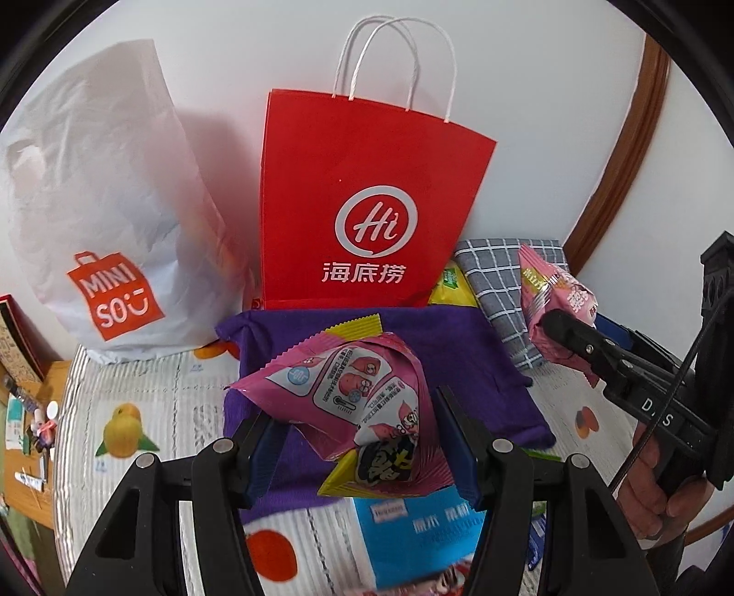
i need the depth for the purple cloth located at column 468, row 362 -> About 36.3cm.
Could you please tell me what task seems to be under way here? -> The gripper seems to be picking up or moving a packaged snack, perhaps to sort or pack it.
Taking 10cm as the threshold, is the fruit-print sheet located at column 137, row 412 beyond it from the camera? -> yep
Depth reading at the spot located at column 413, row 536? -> Roughly 15.8cm.
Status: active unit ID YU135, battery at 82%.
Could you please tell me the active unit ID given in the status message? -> It is YU135.
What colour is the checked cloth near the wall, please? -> The checked cloth is grey with pale lines.
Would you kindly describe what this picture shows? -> A black gripper holds a pink packet above a table with a patterned cover, where a purple cloth, shopping bags and other packets are laid out, while a hand holds another black gripper with a pink packet on the right.
